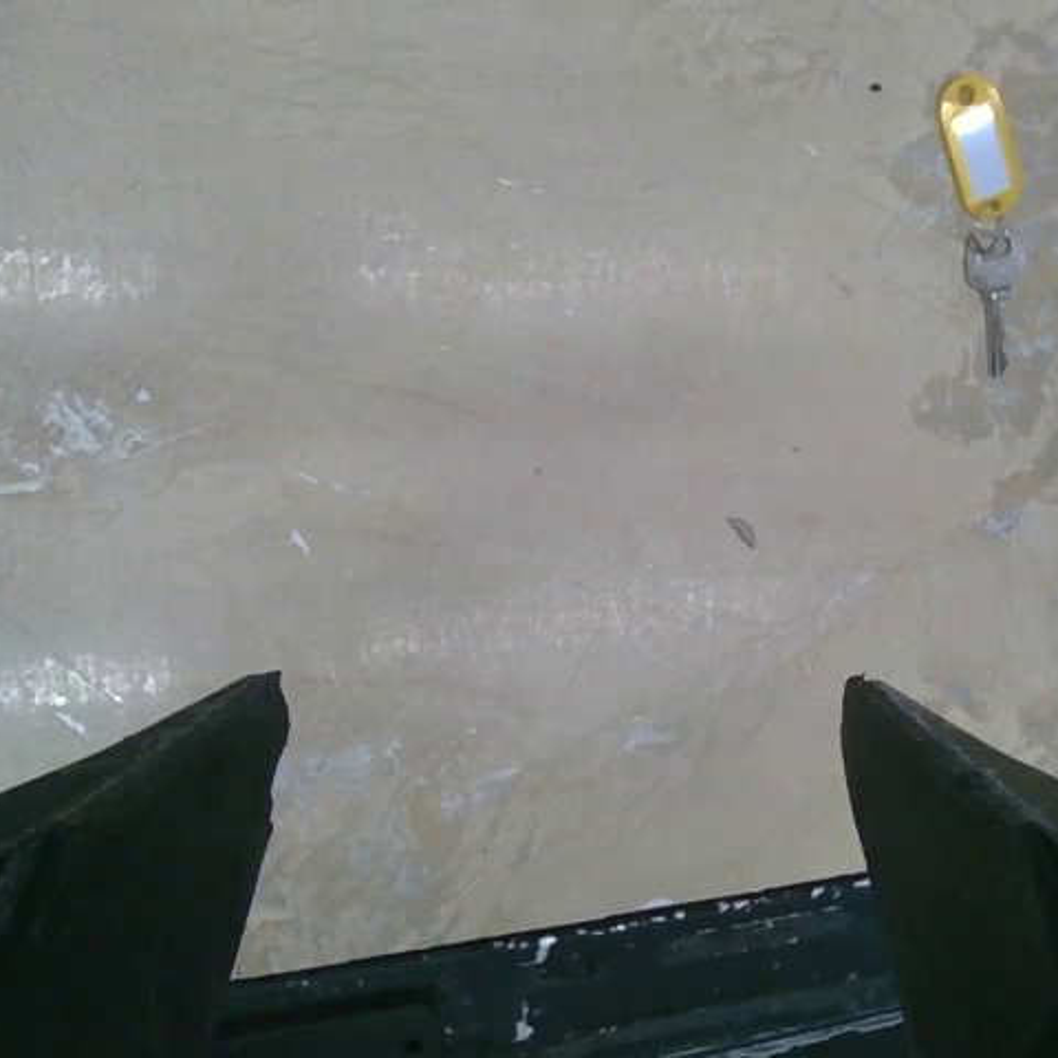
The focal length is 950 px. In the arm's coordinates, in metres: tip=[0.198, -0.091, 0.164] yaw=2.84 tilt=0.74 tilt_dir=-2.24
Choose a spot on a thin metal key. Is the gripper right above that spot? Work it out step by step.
Thin metal key: at (992, 263)
Spot straight below the gripper: (425, 535)
Error right in the image ≈ 0.207 m
Error up in the image ≈ 0.092 m
Image right, in the arm's axes = (cos(yaw), sin(yaw)) = (cos(2.84), sin(2.84)) = (-0.955, 0.297)
Image up, in the arm's axes = (-sin(yaw), cos(yaw)) = (-0.297, -0.955)
Move = error right × image right + error up × image up = 0.207 × (-0.955, 0.297) + 0.092 × (-0.297, -0.955) = (-0.225, -0.026) m
Goal = tip + move = (0.198, -0.091) + (-0.225, -0.026) = (-0.027, -0.117) m
Distance to move = √((-0.225)² + (-0.026)²) = 0.226 m
Lined up (within 0.02 m)? 0.226 ≥ 0.02, so no
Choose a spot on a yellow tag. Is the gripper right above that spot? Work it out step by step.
Yellow tag: at (973, 120)
Spot straight below the gripper: (425, 535)
Error right in the image ≈ 0.190 m
Error up in the image ≈ 0.139 m
Image right, in the arm's axes = (cos(yaw), sin(yaw)) = (cos(2.84), sin(2.84)) = (-0.955, 0.297)
Image up, in the arm's axes = (-sin(yaw), cos(yaw)) = (-0.297, -0.955)
Move = error right × image right + error up × image up = 0.190 × (-0.955, 0.297) + 0.139 × (-0.297, -0.955) = (-0.223, -0.076) m
Goal = tip + move = (0.198, -0.091) + (-0.223, -0.076) = (-0.025, -0.167) m
Distance to move = √((-0.223)² + (-0.076)²) = 0.236 m
Lined up (within 0.02 m)? 0.236 ≥ 0.02, so no
